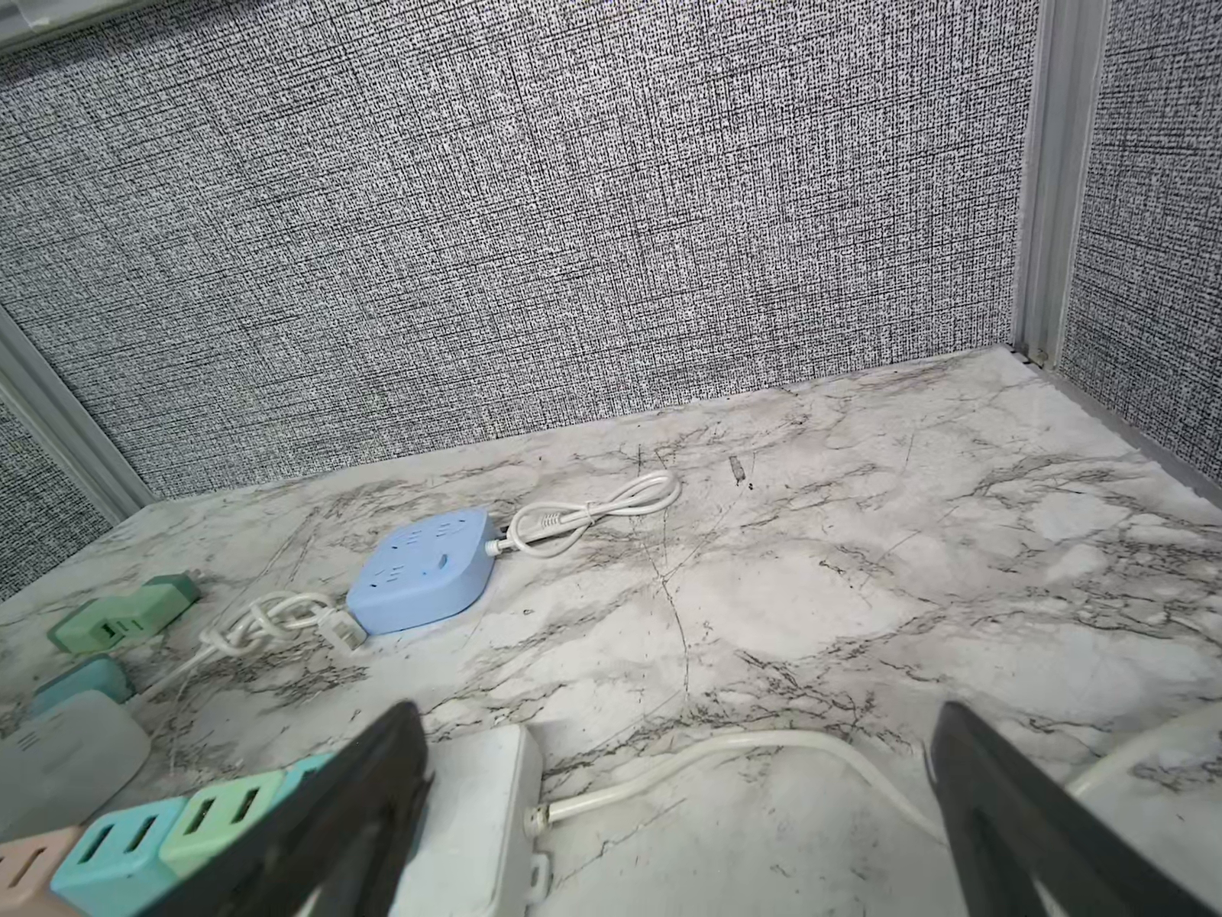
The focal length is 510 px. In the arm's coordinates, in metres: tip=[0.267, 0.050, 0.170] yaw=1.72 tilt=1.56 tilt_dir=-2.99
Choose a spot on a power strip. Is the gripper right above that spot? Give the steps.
Power strip: at (472, 873)
Going straight down, the gripper lands: below the picture
Offset right in the picture ≈ -0.122 m
Offset up in the picture ≈ 0.051 m
Picture right, in the arm's axes = (cos(yaw), sin(yaw)) = (cos(1.72), sin(1.72)) = (-0.149, 0.989)
Picture up, in the arm's axes = (-sin(yaw), cos(yaw)) = (-0.989, -0.149)
Move = offset right × picture right + offset up × picture up = -0.122 × (-0.149, 0.989) + 0.051 × (-0.989, -0.149) = (-0.032, -0.128) m
New position = tip + move = (0.267, 0.050) + (-0.032, -0.128) = (0.235, -0.078) m
Distance to move = √((-0.032)² + (-0.128)²) = 0.132 m
Lined up (within 0.02 m)? 0.132 ≥ 0.02, so no
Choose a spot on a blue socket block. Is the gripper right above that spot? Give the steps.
Blue socket block: at (426, 571)
Going straight down, the gripper lands: below the picture
Offset right in the picture ≈ -0.236 m
Offset up in the picture ≈ 0.247 m
Picture right, in the arm's axes = (cos(yaw), sin(yaw)) = (cos(1.72), sin(1.72)) = (-0.149, 0.989)
Picture up, in the arm's axes = (-sin(yaw), cos(yaw)) = (-0.989, -0.149)
Move = offset right × picture right + offset up × picture up = -0.236 × (-0.149, 0.989) + 0.247 × (-0.989, -0.149) = (-0.209, -0.270) m
New position = tip + move = (0.267, 0.050) + (-0.209, -0.270) = (0.058, -0.220) m
Distance to move = √((-0.209)² + (-0.270)²) = 0.341 m
Lined up (within 0.02 m)? 0.341 ≥ 0.02, so no
